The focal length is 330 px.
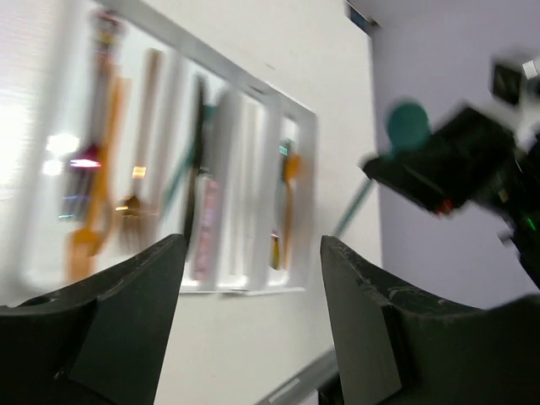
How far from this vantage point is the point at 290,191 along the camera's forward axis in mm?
520

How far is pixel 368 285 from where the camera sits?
8.8cm

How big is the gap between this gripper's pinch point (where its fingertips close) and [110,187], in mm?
213

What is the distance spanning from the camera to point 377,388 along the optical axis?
0.08 m

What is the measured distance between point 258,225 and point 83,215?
22.4cm

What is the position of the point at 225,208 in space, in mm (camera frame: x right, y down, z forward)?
(-48, 4, 418)

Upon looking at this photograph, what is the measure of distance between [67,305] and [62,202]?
24.4cm

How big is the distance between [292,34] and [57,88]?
1.287 feet

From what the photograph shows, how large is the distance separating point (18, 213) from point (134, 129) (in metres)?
0.13

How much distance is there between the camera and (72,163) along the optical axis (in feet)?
0.93

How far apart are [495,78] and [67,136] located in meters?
0.40

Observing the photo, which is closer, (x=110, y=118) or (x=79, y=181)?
(x=79, y=181)

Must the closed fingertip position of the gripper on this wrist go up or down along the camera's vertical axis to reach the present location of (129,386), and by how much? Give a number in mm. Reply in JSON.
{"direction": "down", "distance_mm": 34}

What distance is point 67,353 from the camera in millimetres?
63

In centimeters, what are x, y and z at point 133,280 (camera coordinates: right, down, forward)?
(-3.7, 2.1, 9.4)

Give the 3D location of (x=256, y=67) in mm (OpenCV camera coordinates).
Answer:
(-10, -199, 476)

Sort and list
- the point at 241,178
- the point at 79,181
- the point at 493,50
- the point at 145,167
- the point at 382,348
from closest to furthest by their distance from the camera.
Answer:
the point at 382,348, the point at 79,181, the point at 145,167, the point at 241,178, the point at 493,50

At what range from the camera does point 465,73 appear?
72.7cm

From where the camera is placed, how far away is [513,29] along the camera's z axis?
0.67m

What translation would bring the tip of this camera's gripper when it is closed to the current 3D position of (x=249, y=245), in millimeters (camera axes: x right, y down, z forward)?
(-14, 36, 296)

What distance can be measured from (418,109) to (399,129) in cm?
2.3

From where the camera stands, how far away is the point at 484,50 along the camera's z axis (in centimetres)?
70.2

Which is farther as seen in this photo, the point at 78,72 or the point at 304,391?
the point at 304,391

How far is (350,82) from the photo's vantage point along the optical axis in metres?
0.70

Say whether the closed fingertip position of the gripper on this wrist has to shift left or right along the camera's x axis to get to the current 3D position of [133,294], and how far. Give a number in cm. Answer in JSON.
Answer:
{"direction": "left", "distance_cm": 3.2}

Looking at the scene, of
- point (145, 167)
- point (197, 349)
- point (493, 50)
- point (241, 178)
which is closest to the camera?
point (145, 167)

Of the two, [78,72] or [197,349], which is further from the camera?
[197,349]
